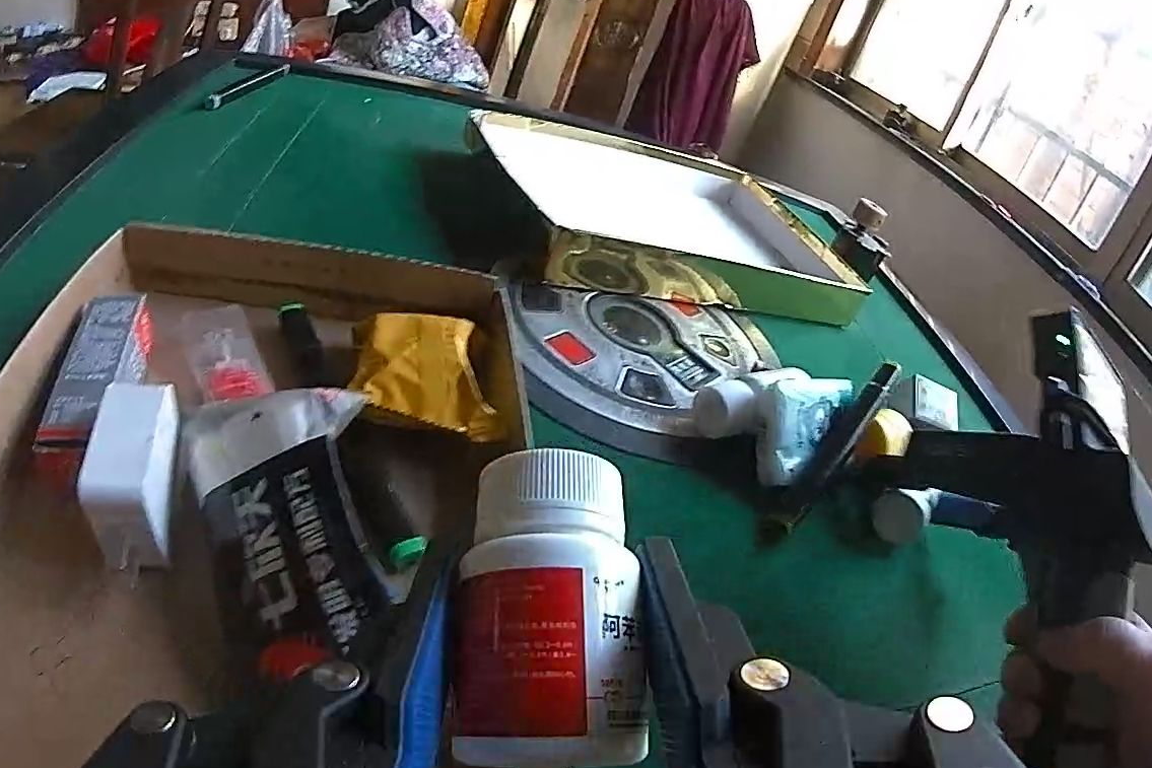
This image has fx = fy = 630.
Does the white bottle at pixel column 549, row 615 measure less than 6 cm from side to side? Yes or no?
Yes.
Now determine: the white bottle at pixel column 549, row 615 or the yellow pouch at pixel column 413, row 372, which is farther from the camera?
yellow pouch
